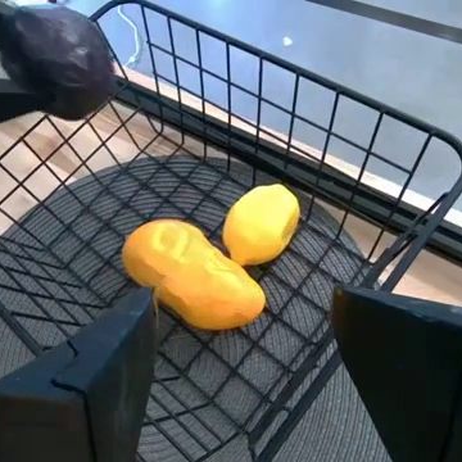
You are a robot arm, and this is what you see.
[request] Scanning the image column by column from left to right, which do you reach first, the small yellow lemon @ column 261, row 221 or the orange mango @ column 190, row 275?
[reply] The orange mango.
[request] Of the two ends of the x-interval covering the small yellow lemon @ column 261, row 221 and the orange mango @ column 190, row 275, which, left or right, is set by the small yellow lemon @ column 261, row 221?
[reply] Right.
